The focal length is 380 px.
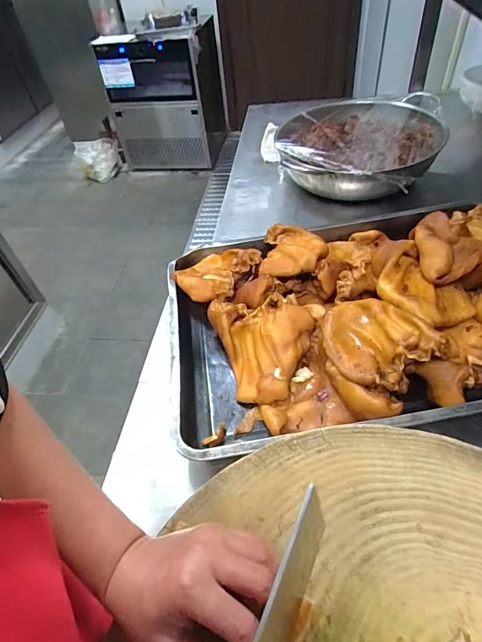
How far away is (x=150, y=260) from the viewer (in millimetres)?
2084

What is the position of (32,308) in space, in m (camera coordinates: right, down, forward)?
(-0.919, -0.053, 1.673)

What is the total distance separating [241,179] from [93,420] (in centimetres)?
106.8

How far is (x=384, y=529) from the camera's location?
0.34m

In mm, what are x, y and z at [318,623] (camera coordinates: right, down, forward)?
(60, 236, 297)

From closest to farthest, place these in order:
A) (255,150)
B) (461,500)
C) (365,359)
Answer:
(461,500)
(365,359)
(255,150)

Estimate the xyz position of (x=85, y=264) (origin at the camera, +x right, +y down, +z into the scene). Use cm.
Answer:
(-88.7, -32.0, 216.4)

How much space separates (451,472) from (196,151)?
266.2cm

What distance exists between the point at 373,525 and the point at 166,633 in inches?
7.49

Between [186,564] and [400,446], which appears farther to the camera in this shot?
[400,446]

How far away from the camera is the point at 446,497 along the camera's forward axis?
346 millimetres

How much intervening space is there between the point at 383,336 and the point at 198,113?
7.867 feet

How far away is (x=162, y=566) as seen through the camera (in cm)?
26.6

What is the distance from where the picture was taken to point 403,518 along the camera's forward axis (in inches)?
13.36

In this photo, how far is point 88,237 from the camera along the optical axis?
2404 mm

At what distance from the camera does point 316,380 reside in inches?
20.28

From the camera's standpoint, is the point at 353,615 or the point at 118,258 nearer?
the point at 353,615

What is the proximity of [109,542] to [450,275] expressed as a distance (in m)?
0.50

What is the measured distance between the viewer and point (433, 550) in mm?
322

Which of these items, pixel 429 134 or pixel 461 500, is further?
pixel 429 134

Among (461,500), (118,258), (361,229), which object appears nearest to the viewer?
(461,500)

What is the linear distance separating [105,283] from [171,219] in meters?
0.63

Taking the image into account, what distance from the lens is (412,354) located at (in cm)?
44.9
